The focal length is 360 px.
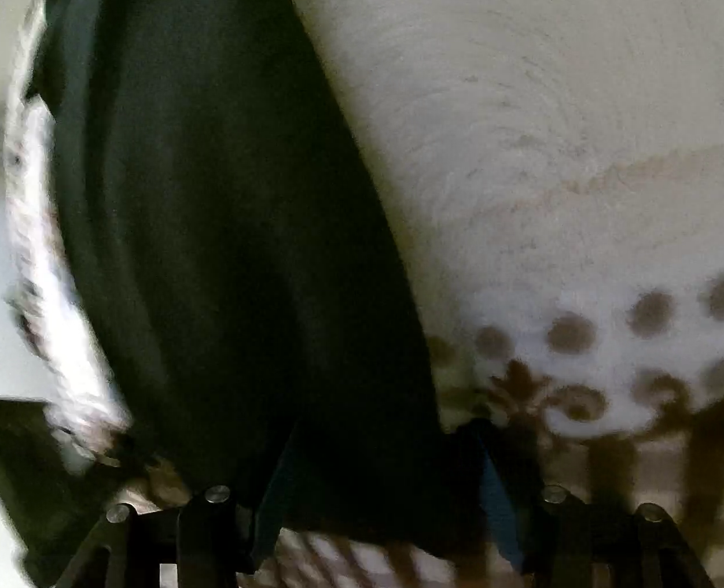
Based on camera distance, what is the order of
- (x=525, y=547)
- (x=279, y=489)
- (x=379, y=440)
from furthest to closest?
(x=379, y=440) → (x=279, y=489) → (x=525, y=547)

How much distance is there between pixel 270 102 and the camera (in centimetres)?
9.0

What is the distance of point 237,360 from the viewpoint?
0.402 feet

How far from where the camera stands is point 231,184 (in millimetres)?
105

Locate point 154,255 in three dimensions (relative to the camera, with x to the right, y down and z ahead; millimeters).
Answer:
(-88, -18, 134)

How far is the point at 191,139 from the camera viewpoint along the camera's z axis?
110 millimetres

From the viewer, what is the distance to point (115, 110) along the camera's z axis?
0.447 feet

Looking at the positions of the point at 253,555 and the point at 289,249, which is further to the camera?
the point at 289,249

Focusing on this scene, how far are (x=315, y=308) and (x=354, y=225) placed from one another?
2.7cm

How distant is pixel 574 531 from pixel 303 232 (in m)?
0.101

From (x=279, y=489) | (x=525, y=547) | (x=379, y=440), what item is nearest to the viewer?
(x=525, y=547)

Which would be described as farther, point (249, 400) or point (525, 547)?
point (249, 400)

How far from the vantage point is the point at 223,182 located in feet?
0.350

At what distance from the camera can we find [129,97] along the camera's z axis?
129 mm

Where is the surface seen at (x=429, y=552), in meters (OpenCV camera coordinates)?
(0.025, 0.098, 0.110)

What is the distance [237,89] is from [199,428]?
139 mm

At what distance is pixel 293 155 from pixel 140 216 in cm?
8.8

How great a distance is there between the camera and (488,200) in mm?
71

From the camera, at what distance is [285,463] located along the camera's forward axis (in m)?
0.094

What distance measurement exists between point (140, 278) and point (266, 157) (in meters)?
0.092

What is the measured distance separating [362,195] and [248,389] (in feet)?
0.260

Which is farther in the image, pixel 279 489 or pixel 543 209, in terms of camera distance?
pixel 279 489

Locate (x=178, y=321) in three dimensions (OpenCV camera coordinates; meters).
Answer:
(-0.076, 0.009, 0.134)
